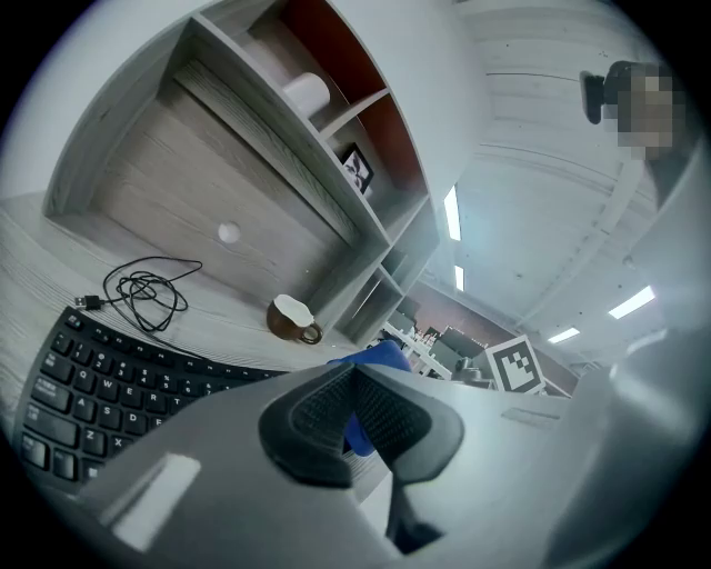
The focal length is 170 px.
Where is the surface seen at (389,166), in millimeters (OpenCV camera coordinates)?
(109, -361, 450)

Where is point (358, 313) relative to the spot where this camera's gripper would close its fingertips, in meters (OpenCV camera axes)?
(0.011, 0.081, 0.605)

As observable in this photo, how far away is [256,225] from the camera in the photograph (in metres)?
0.34

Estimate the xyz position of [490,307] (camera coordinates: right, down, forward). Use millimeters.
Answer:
(3920, 704, 4007)

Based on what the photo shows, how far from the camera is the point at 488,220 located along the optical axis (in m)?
2.07

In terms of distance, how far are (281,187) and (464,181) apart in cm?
255.0

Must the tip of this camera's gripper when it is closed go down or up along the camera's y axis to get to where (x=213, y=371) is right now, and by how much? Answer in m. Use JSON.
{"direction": "down", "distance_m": 0.037}

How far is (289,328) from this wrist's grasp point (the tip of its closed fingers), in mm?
260

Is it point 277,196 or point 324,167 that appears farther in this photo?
point 277,196

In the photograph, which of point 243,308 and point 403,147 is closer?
point 243,308

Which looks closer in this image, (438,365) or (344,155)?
(344,155)

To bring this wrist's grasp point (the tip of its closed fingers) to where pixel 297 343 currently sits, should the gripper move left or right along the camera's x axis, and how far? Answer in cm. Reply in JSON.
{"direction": "left", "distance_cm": 13.8}

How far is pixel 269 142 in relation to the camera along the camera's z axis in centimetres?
25.7

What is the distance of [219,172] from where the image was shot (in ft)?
0.80

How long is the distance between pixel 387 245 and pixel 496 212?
2.54m

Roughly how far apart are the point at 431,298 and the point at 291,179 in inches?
218.38

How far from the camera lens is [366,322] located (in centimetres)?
67.7

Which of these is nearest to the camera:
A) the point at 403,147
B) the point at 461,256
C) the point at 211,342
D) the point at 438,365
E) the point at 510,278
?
the point at 211,342

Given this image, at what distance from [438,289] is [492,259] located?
2368 mm

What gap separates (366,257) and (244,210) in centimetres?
33.1

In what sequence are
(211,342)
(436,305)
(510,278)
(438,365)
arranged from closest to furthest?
(211,342), (438,365), (510,278), (436,305)

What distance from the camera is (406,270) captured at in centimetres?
65.2

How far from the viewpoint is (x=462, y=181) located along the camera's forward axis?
187.2cm

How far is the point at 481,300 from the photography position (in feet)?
13.51

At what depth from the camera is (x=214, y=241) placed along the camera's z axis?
298 millimetres

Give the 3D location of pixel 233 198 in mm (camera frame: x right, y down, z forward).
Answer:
(-252, -178, 285)

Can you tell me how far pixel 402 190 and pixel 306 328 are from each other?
51.8 cm
